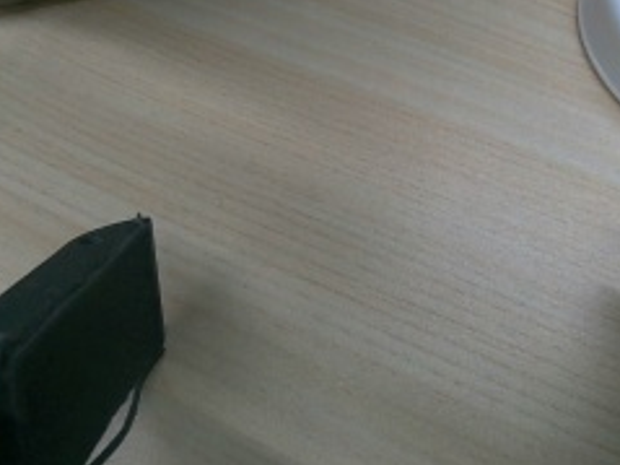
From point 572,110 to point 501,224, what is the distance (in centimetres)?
3.4

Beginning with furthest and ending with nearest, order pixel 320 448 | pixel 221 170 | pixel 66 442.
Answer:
pixel 221 170 → pixel 320 448 → pixel 66 442

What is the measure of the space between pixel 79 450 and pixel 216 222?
2.13 inches

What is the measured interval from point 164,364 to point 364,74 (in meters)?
0.074

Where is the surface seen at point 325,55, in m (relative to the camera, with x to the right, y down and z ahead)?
(0.004, -0.041, 0.130)

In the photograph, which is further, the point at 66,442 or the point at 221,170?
the point at 221,170

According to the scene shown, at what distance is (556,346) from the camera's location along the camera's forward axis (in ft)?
0.320

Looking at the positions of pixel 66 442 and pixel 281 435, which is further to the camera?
pixel 281 435

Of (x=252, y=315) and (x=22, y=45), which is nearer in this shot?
(x=252, y=315)

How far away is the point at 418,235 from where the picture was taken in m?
0.109

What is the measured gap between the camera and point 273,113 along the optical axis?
124 mm

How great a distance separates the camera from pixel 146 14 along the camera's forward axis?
0.140 metres

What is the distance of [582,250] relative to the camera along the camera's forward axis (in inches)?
4.12

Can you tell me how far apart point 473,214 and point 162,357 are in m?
0.064

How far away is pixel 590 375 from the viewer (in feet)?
0.312

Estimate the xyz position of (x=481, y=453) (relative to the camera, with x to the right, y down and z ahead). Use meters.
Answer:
(0.028, 0.036, 0.092)

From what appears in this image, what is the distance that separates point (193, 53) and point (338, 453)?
0.305 ft

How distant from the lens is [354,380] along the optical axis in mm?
98

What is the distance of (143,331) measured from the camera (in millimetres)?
81

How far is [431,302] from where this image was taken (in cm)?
10.3

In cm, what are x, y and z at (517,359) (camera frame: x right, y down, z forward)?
(3.7, 2.2, 9.7)

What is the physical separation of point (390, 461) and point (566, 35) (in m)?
0.103

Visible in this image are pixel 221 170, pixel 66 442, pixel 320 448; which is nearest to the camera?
pixel 66 442
